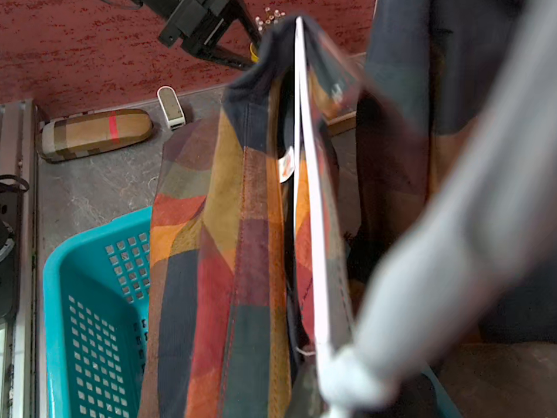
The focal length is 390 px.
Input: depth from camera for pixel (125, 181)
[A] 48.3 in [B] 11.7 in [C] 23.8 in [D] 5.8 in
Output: [C]
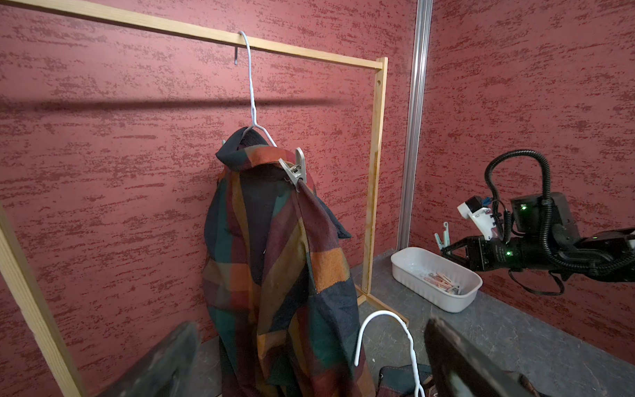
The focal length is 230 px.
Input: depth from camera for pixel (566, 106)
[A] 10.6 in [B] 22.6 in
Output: [B]
